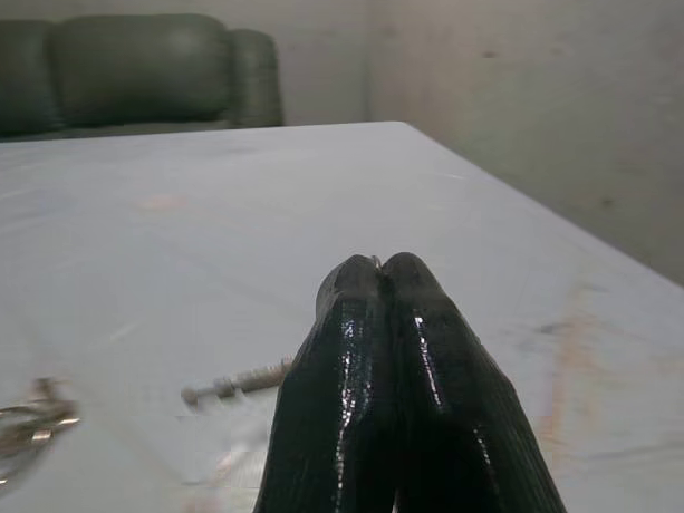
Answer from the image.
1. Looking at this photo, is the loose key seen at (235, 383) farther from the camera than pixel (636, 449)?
Yes.
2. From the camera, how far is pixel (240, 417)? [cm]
Roughly 20.6 centimetres.
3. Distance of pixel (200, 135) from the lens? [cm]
I'd say 89.4 centimetres.
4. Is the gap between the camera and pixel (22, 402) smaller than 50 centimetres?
Yes.
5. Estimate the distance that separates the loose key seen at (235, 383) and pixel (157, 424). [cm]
3.9 centimetres
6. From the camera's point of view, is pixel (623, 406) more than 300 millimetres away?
No.
